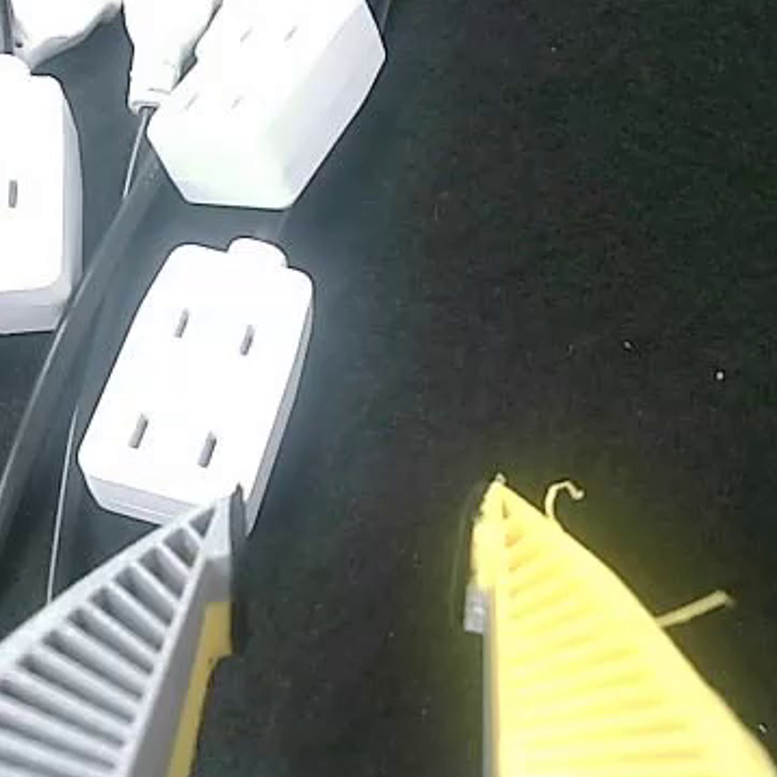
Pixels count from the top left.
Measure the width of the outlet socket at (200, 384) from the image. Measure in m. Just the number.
0.030
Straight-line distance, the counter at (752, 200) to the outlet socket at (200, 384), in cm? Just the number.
13.2
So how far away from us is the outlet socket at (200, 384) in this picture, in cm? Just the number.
16.4
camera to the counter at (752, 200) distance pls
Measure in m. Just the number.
0.217
